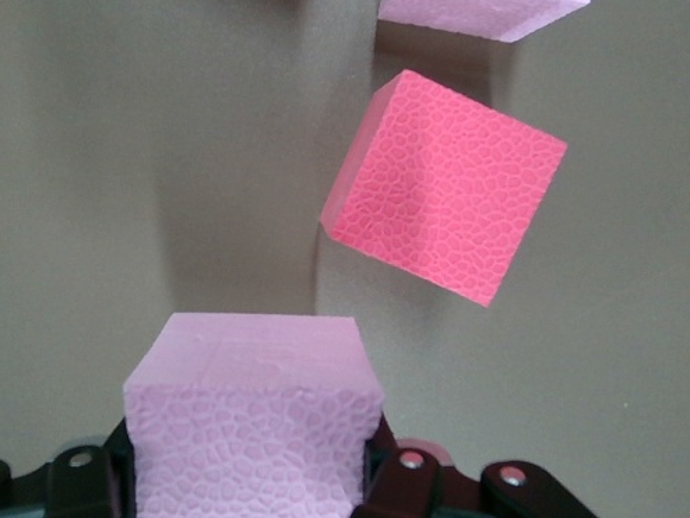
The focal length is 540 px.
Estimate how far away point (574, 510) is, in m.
0.10
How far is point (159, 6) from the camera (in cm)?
22.7
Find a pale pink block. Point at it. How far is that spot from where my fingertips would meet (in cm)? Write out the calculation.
Where the fingertips would meet: pixel (259, 429), depth ≈ 16.4 cm
Pale pink block: pixel (253, 411), depth ≈ 12.4 cm
Ahead = object depth - fingertip depth = 12.4 - 16.4 = -4.0 cm
Right of the fingertips ≈ 0.1 cm
Down from the fingertips ≈ -2.0 cm
Total distance = sqrt(ahead^2 + right^2 + down^2) = sqrt((-4.0)^2 + 0.1^2 + (-2.0)^2) = 4.5 cm
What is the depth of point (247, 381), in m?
0.13
